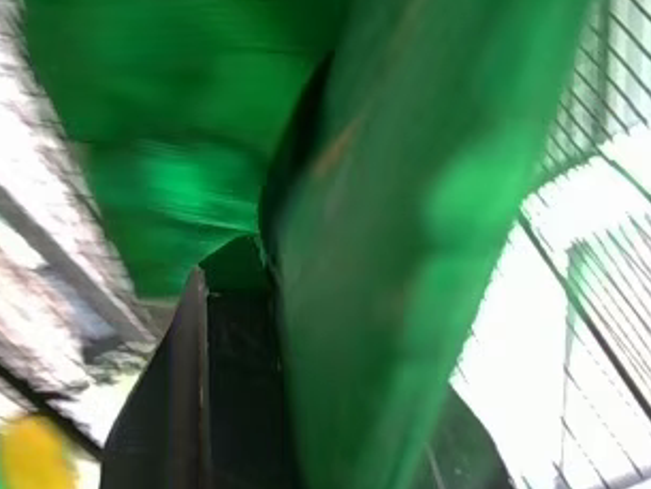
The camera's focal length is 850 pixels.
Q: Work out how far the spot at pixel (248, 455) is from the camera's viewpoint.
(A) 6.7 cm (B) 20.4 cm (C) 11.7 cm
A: A
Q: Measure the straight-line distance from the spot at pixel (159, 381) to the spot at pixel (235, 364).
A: 0.7 cm
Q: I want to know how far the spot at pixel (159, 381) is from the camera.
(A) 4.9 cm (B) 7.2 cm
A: B
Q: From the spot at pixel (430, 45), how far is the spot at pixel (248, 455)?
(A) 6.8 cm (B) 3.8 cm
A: B
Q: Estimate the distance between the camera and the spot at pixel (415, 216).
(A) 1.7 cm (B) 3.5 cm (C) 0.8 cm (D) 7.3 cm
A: D
